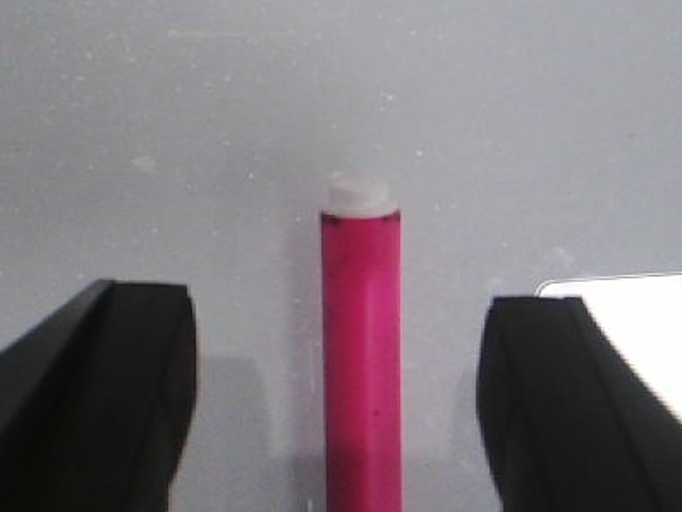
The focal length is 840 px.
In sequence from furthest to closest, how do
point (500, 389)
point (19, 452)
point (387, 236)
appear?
point (387, 236) → point (500, 389) → point (19, 452)

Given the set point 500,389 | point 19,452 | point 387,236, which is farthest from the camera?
point 387,236

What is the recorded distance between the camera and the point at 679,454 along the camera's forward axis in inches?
3.34

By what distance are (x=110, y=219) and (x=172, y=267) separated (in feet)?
0.050

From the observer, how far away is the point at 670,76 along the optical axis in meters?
0.169

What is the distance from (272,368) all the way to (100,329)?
0.241 feet

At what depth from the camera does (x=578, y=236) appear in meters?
0.175

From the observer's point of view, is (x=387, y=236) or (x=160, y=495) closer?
(x=160, y=495)

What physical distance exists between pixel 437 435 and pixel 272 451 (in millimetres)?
34

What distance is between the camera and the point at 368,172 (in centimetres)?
16.9

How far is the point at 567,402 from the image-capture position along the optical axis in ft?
0.306

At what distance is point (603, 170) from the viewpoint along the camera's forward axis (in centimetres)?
17.2

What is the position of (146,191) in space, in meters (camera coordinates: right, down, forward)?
(-0.038, -0.013, 0.166)

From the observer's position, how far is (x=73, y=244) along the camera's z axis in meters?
0.167

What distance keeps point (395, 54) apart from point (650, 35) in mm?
52

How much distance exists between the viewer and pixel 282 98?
0.537 feet

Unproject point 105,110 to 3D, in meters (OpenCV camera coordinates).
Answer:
(-0.045, -0.028, 0.162)

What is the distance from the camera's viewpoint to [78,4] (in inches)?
6.18

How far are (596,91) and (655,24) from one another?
18 millimetres

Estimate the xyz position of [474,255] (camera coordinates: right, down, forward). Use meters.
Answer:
(0.028, 0.000, 0.174)

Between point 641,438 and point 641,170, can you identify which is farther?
point 641,170

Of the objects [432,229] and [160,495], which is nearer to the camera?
[160,495]

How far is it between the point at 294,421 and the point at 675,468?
10.5 centimetres
